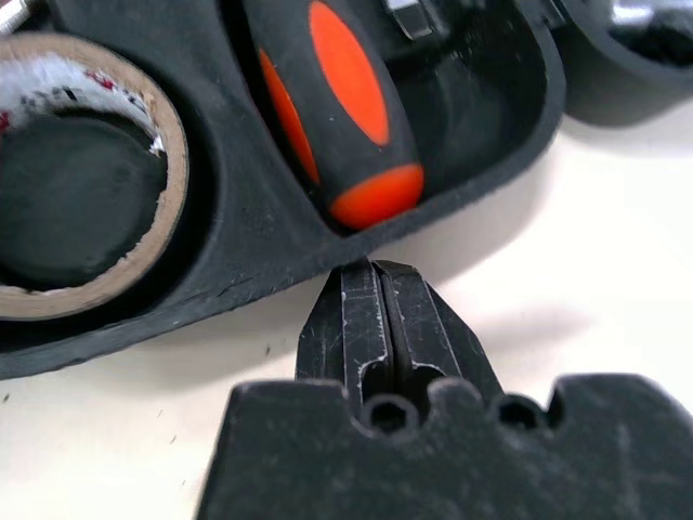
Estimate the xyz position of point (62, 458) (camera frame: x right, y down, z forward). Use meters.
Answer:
(-0.065, 0.046, 0.097)

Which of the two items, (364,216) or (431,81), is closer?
(364,216)

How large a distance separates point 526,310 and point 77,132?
124 mm

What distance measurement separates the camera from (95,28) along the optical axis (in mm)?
98

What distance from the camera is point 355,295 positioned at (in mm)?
82

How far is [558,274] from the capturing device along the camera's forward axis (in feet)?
0.376

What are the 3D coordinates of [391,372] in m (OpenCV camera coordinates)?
(0.007, 0.017, 0.066)

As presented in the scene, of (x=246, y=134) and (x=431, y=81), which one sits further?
(x=431, y=81)

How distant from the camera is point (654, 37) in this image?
0.117 metres

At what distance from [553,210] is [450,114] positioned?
1.56 inches

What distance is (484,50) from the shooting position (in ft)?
0.379

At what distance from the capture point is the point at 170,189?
86 mm

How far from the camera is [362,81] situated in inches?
3.58

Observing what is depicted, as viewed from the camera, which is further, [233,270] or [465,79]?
[465,79]

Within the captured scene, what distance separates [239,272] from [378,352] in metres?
0.037

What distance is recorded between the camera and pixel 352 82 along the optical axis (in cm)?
9.0

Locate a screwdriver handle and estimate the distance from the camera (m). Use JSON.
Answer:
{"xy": [336, 107], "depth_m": 0.090}

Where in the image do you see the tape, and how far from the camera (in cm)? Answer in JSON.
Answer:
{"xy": [65, 174], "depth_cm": 10.5}

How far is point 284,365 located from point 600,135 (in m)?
0.113
